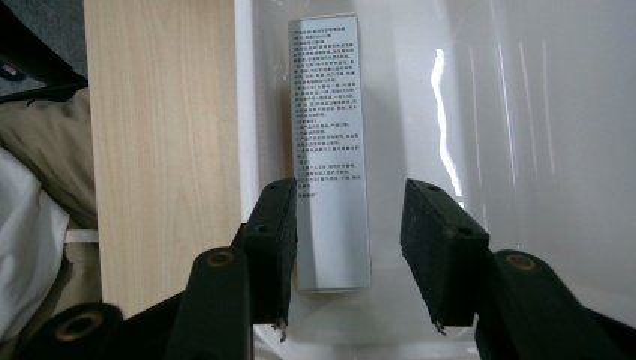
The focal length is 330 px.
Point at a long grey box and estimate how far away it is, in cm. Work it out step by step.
Position in the image: (327, 128)
Endpoints: (293, 154), (363, 151)
Apparent size = sqrt((363 - 293)^2 + (154 - 151)^2) = 70 px
Physical size: about 3.4 cm
Depth = focal length * physical size / apparent size = 330 * 3.4 / 70 = 16.0 cm
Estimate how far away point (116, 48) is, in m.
0.267
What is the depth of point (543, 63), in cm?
24.7
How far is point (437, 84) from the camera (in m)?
0.251
